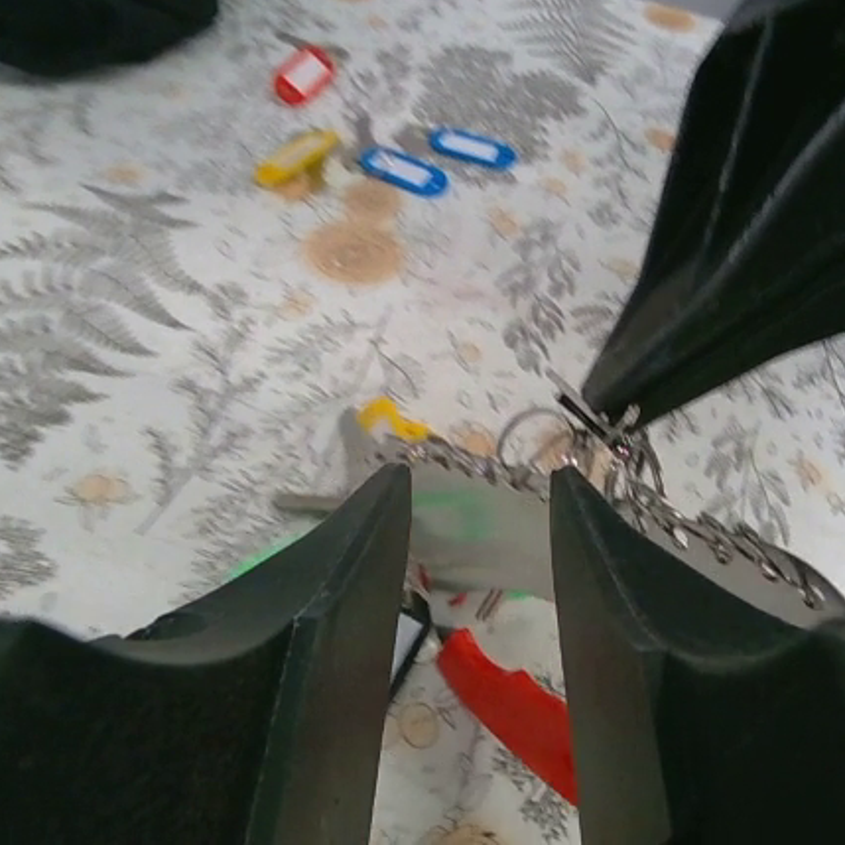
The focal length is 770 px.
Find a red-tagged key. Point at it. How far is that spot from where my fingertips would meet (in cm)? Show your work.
Where the fingertips would meet: pixel (475, 478), depth: about 14.9 cm
Red-tagged key: pixel (304, 75), depth: about 42.6 cm
Ahead = object depth - fingertip depth = 42.6 - 14.9 = 27.7 cm
Right of the fingertips: about -10.3 cm
Down from the fingertips: about -19.0 cm
Total distance = sqrt(ahead^2 + right^2 + down^2) = sqrt(27.7^2 + (-10.3)^2 + (-19.0)^2) = 35.1 cm
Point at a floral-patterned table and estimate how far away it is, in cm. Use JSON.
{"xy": [60, 355], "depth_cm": 28.8}
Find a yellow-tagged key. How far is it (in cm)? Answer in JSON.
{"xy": [296, 156], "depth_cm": 37.4}
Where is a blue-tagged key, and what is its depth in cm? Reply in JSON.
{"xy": [396, 172], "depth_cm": 38.8}
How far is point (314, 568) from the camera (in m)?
0.093
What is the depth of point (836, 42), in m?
0.125
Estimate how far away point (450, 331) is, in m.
0.327
